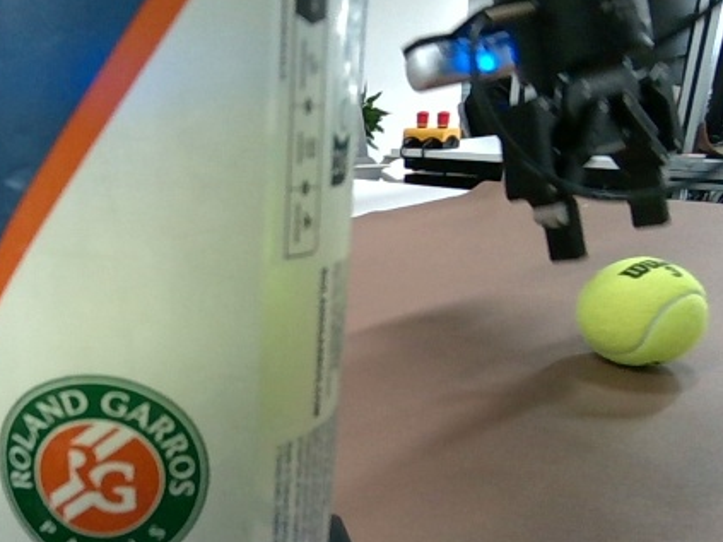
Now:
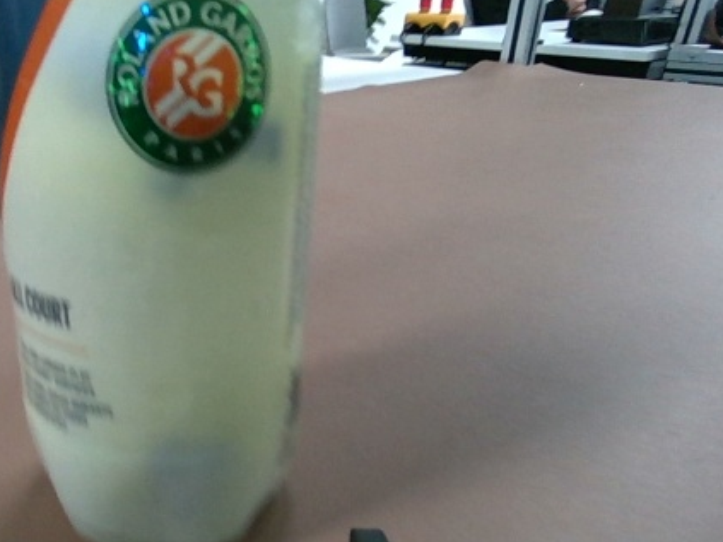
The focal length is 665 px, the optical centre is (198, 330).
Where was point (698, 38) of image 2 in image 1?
[693, 148]
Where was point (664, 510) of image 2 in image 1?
out of view
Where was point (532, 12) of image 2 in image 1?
hidden
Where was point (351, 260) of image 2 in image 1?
[368, 445]
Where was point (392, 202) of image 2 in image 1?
[407, 362]
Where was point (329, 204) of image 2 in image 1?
[341, 366]
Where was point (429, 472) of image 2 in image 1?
out of view
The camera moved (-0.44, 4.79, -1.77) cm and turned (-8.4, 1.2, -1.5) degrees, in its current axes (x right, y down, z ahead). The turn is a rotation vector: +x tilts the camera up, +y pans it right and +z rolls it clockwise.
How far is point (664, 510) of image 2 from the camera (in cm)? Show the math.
In image 1: out of view, so can't triangulate
Depth ≈ 18.4 cm
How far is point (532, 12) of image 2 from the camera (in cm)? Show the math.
In image 1: hidden, so can't triangulate
Depth ≈ 104.2 cm
